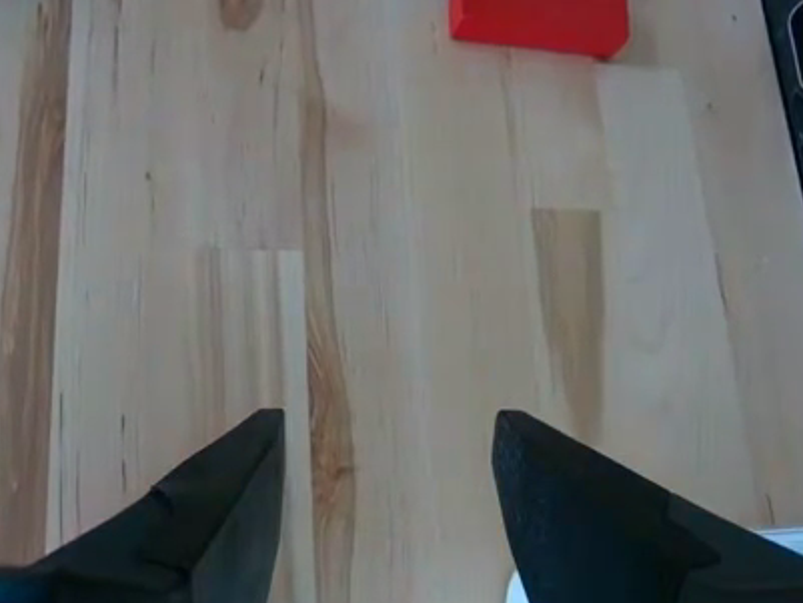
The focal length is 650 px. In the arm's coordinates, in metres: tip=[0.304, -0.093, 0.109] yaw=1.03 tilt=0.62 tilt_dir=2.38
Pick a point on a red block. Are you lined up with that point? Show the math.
Red block: at (511, 11)
Spot straight below the gripper: (316, 473)
Error right in the image ≈ 0.080 m
Error up in the image ≈ 0.189 m
Image right, in the arm's axes = (cos(yaw), sin(yaw)) = (cos(1.03), sin(1.03)) = (0.515, 0.857)
Image up, in the arm's axes = (-sin(yaw), cos(yaw)) = (-0.857, 0.515)
Move = error right × image right + error up × image up = 0.080 × (0.515, 0.857) + 0.189 × (-0.857, 0.515) = (-0.121, 0.166) m
New position = tip + move = (0.304, -0.093) + (-0.121, 0.166) = (0.183, 0.073) m
Length of the move = √((-0.121)² + 0.166²) = 0.205 m
Lined up (within 0.02 m)? 0.205 ≥ 0.02, so no
